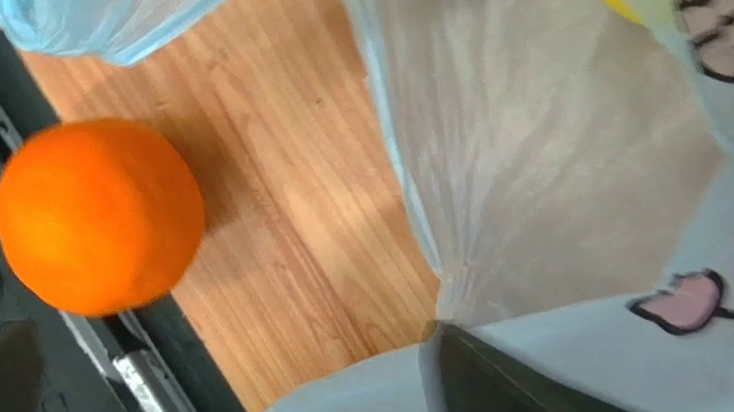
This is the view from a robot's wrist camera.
Distance of pixel (578, 1) from the lens? In centimeters, please. Round it. Answer in JSON.
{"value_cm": 25}
Please compare pixel (295, 406) and pixel (537, 16) and say which is nearer to the camera. Answer in JSON.
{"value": "pixel (295, 406)"}
Quick check: how far is pixel (683, 180) from pixel (305, 0)? In centimeters, please. Round it. Answer in JSON.
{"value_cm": 14}
Determine whether pixel (440, 222) is positioned farther from the camera than pixel (455, 399). Answer in JSON.
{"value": true}
Range to pixel (305, 0)? In centimeters, please. Round it. Answer in JSON.
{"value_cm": 26}
